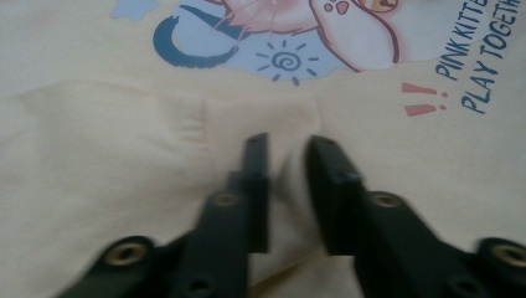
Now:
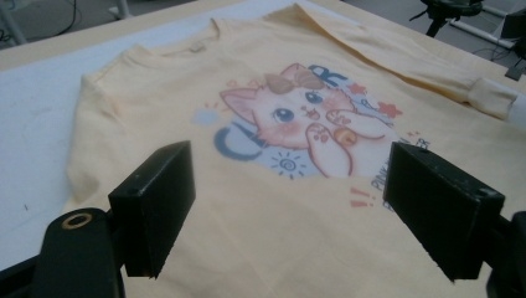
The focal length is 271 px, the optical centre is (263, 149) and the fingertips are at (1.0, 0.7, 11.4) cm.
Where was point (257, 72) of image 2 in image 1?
out of view
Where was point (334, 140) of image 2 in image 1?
[360, 8]
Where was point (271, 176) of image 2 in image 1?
[259, 86]
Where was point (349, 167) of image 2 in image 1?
[392, 48]
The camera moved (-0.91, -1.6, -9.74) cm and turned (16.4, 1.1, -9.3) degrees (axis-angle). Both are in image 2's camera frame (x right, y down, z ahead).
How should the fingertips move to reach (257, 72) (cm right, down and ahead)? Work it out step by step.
In image 1: out of view, so can't triangulate
Depth by eye ≈ 33.4 cm
Right of the camera = (x − centre x) × depth ÷ focal length = (257 − 263) × 33.4 ÷ 271 = -0.7 cm
Down from the camera = (y − centre y) × depth ÷ focal length = (72 − 149) × 33.4 ÷ 271 = -9.5 cm
From the fingertips = (right, down, depth) − fingertips = (-0.7, -9.5, 33.4) − (1.0, 0.7, 11.4) = (-1.7, -10.2, 22.0) cm
Between the fingers? no
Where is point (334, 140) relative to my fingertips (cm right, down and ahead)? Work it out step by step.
In image 1: (360, 8)
Lens distortion: small
Corrected for the turn = (360, 8) rotated by (-16.4, -1.1, 9.3) degrees = (359, 111)
Parallax in y = 111 − 140 = -29 px
Pixels from centre = 111 − 149 = -38 px
Depth = (focal length × move down − pixels from centre × move ahead) ÷ parallax = (271 × (-1.6) − (-38) × (-9.74)) ÷ (-29) = (-433.6 − 370.12) ÷ (-29) = -803.72 ÷ (-29) = 27.7 cm
Right of the camera = (x − centre x) × depth ÷ focal length = (334 − 263) × 27.7 ÷ 271 = 7.3 cm
Down from the camera = (y − centre y) × depth ÷ focal length = (140 − 149) × 27.7 ÷ 271 = -0.9 cm
From the fingertips = (right, down, depth) − fingertips = (7.3, -0.9, 27.7) − (1.0, 0.7, 11.4) = (6.3, -1.6, 16.3) cm
Between the fingers? no
